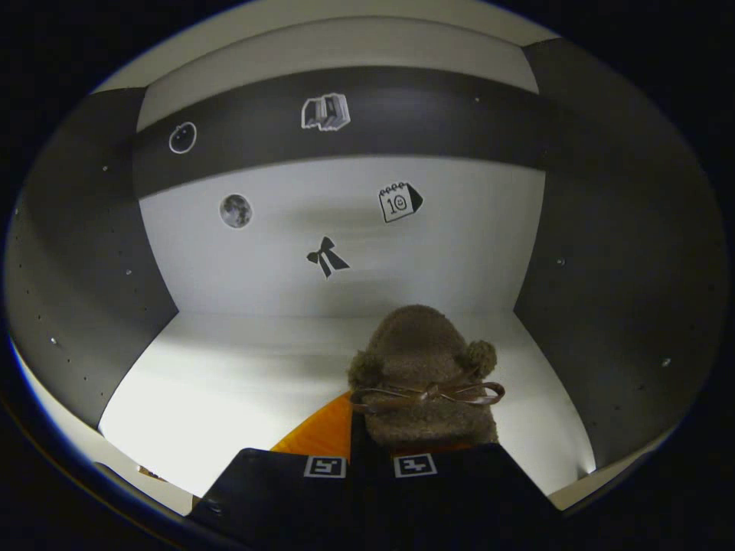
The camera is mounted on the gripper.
Operator: Estimate the real-world distance between the point at (176, 390) and the thin bow @ (429, 392).
Robot: 25.5 cm
Operator: I want to know how far the point at (176, 390) is from the camera.
Robot: 17.2 cm
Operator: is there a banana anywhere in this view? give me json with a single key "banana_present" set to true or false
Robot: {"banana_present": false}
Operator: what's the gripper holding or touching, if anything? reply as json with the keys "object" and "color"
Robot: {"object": "fuzzy slipper-like item", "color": "brown"}
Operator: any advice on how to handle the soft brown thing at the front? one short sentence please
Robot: grip it gently around its fuzzy body and avoid pulling on the ribbon or the pom-poms.
Operator: What's the range from the camera to the point at (276, 182)?
Robot: 21.2 cm
